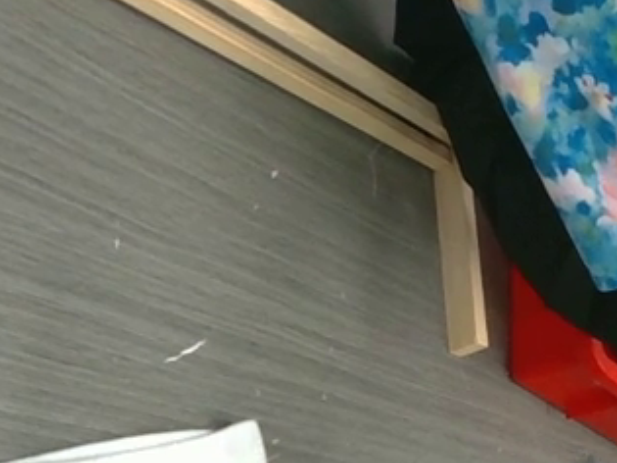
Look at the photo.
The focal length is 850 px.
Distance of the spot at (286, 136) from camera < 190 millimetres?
No.

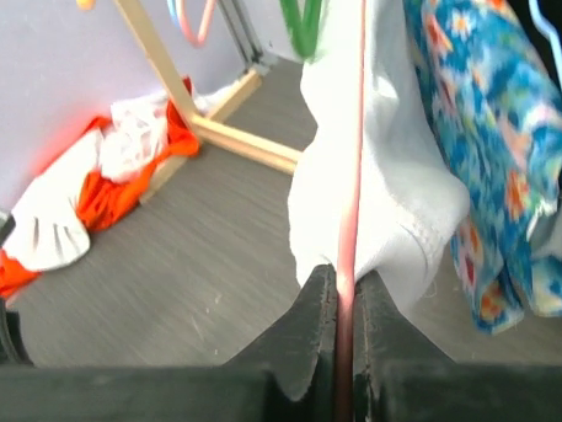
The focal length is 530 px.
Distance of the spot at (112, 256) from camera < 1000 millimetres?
Yes.

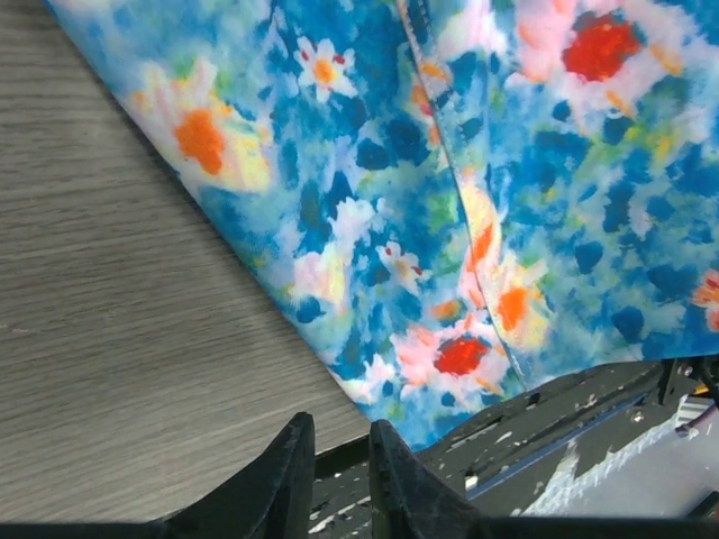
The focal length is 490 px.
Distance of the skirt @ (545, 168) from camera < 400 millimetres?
Yes.

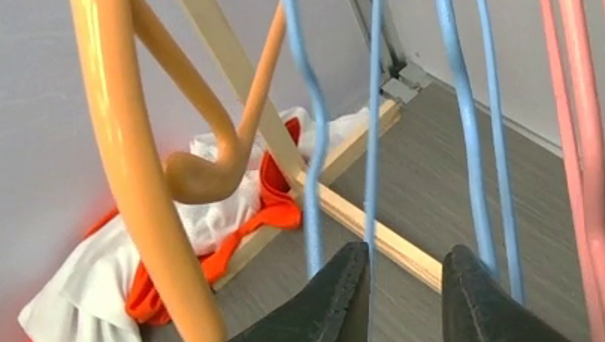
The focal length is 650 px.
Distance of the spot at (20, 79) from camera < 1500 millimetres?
Yes.

